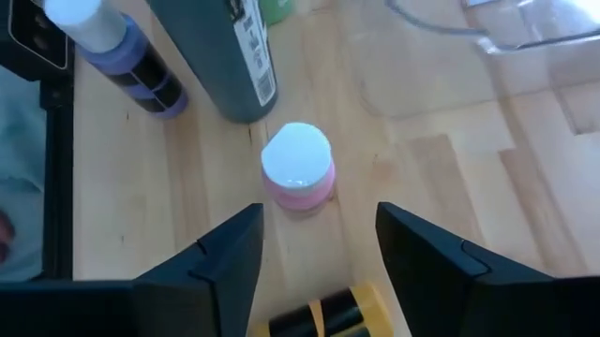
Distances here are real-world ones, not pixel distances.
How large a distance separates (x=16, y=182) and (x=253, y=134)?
17.9cm

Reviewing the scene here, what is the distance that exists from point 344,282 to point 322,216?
4.4cm

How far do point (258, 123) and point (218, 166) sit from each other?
0.140ft

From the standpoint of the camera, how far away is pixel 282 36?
24.5 centimetres

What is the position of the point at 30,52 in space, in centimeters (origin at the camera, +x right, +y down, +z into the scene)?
(-18.1, -7.6, 20.4)

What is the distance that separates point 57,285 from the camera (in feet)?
0.113

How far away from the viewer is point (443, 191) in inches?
8.20

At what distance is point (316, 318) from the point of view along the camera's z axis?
164 mm

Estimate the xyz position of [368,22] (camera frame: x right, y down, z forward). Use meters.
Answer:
(0.057, -0.115, 0.245)

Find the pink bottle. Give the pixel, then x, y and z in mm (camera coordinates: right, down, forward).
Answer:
(297,163), at (0, -1, 114)

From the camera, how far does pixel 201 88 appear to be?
0.774 feet

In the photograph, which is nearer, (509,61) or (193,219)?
(193,219)

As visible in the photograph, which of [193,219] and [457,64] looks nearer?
[193,219]

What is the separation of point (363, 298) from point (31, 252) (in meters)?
0.225

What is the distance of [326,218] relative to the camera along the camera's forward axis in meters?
0.207

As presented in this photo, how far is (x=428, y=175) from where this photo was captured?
0.693ft

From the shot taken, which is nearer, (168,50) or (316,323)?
(316,323)

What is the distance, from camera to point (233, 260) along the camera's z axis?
70 millimetres
